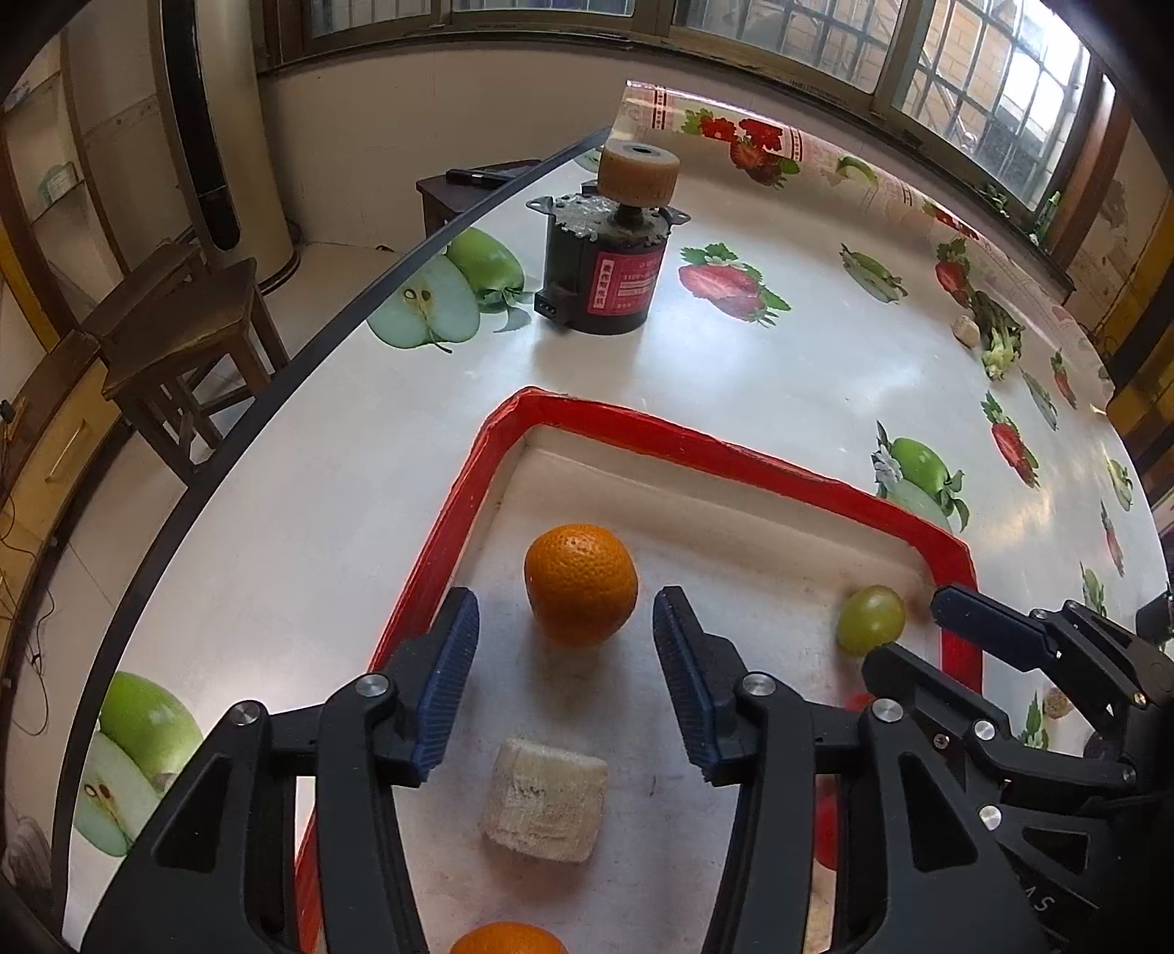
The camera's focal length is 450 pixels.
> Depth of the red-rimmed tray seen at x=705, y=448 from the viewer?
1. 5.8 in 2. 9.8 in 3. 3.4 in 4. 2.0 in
1. 5.8 in
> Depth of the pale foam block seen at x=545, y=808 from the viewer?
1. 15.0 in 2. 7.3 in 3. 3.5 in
3. 3.5 in
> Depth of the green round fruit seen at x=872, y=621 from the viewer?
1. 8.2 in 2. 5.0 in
2. 5.0 in
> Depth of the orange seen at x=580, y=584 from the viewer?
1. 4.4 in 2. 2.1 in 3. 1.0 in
1. 4.4 in
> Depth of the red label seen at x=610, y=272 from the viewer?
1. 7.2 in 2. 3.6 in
1. 7.2 in
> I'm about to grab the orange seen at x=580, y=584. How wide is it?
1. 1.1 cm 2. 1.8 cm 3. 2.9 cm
3. 2.9 cm
